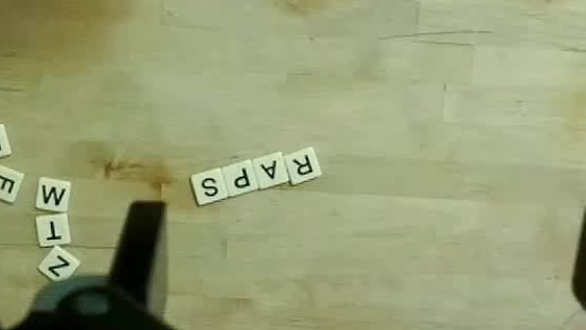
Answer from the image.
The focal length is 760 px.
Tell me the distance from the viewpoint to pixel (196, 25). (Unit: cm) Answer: 43.6 cm
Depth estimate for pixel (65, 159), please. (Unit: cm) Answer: 44.1 cm
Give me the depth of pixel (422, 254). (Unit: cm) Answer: 47.4 cm
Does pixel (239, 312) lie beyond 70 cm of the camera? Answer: no
